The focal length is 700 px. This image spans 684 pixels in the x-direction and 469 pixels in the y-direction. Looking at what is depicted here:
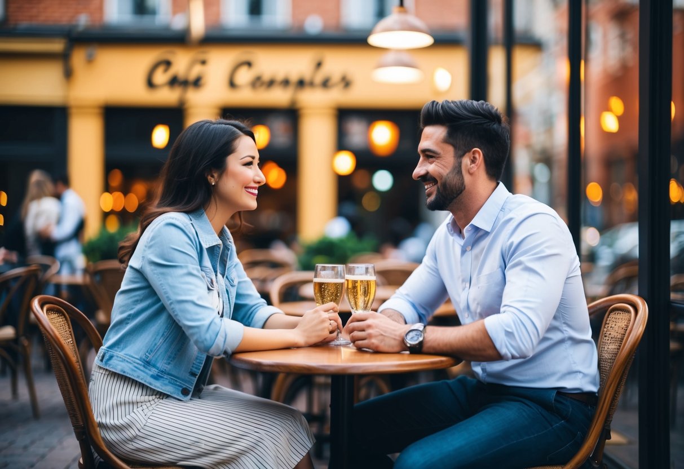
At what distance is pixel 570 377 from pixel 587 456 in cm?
26

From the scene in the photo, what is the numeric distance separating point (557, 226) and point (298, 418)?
3.60 feet

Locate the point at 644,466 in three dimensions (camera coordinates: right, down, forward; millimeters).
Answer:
(1234, 947, 2852)

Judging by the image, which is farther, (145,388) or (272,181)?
(272,181)

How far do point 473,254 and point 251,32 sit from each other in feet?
33.6

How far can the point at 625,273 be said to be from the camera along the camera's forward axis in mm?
5359

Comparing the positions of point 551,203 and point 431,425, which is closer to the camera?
point 431,425

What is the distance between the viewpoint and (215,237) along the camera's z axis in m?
2.48

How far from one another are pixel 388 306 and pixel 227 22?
10.3m

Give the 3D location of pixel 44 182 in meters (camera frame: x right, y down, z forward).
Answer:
(-3.42, -0.59, 8.04)

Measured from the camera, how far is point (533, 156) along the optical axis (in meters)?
10.9

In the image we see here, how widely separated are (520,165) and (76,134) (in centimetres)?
738

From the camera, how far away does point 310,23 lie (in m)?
12.1

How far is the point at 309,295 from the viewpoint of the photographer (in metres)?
4.94

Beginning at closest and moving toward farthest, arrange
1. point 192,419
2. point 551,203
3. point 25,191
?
point 192,419
point 551,203
point 25,191

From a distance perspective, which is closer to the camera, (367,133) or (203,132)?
(203,132)

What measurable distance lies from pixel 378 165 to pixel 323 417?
8.65 meters

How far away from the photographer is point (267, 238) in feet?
43.5

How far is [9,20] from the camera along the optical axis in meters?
11.9

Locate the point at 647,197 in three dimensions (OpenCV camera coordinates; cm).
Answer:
(123, -15, 281)

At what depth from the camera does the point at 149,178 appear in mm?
12523

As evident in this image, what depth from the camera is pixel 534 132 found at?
10.5 meters

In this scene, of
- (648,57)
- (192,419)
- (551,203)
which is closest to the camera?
(192,419)
